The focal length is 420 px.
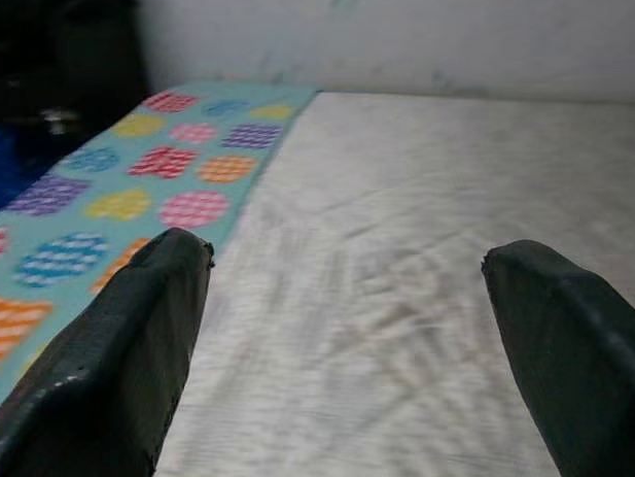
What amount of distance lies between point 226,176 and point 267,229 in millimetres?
219

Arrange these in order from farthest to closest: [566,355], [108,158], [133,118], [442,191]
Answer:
[133,118] > [108,158] > [442,191] > [566,355]

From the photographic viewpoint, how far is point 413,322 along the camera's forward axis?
1.840 ft

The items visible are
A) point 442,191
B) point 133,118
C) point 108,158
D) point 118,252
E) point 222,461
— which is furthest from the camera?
point 133,118

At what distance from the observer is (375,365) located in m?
0.51

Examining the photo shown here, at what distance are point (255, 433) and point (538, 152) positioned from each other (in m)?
0.86

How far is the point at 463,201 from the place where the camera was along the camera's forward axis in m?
0.80

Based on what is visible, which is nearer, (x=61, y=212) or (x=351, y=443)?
(x=351, y=443)

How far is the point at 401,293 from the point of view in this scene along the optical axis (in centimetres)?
60.7

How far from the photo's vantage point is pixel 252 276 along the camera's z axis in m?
0.65

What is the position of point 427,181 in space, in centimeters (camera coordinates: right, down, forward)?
(22.3, -11.4, 86.3)

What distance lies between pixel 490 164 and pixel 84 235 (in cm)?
81.7

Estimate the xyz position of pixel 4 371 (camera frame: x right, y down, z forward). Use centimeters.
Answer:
(-37.9, 16.0, 51.5)

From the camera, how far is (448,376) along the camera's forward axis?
0.49 meters

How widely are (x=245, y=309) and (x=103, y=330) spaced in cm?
54.1

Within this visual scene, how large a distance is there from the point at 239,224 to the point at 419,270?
0.33 metres

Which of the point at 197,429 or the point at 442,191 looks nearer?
the point at 197,429

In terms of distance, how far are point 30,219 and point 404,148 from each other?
0.79 meters

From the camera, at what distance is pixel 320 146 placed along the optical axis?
1.01 metres

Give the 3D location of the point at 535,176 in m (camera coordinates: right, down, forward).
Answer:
(0.449, -0.127, 0.875)

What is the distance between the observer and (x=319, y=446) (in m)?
0.43

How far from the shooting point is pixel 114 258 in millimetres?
693

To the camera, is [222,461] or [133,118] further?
[133,118]
